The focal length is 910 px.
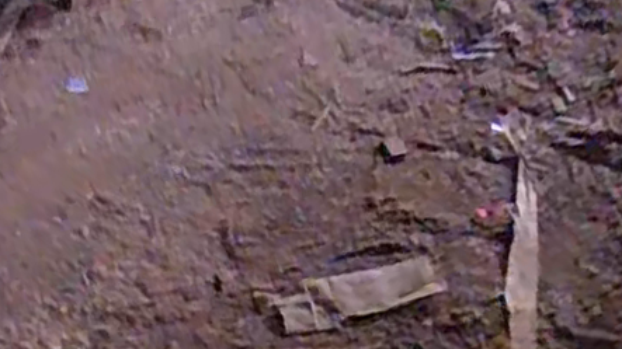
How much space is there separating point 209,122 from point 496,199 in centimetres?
29.0

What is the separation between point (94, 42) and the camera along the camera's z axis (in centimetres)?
98.8

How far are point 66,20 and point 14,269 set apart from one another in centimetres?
34.9

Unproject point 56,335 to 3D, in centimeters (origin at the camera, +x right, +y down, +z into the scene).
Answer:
(-20.7, 13.2, 72.9)

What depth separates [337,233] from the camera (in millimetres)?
829

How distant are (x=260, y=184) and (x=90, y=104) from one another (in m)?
0.197

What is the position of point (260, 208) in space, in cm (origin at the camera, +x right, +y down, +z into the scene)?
(-4.7, 3.1, 84.3)

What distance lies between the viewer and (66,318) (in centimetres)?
74.4

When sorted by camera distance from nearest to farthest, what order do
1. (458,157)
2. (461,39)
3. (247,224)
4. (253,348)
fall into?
(253,348), (247,224), (458,157), (461,39)

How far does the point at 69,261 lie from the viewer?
0.786 metres

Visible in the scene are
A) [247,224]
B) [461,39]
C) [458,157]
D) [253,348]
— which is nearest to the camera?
[253,348]

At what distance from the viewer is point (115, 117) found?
0.902 meters

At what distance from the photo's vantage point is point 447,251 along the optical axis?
2.686 ft

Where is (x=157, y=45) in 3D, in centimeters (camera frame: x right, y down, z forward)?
(-16.7, -14.1, 98.3)

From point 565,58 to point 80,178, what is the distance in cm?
55.5

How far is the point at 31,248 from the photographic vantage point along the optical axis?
2.594 feet

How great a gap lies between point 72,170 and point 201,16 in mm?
262

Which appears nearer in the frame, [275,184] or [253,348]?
[253,348]

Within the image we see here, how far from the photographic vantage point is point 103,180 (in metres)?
0.845

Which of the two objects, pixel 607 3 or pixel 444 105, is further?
pixel 607 3

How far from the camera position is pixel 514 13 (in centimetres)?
111.0

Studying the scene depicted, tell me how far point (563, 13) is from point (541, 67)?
0.371 ft
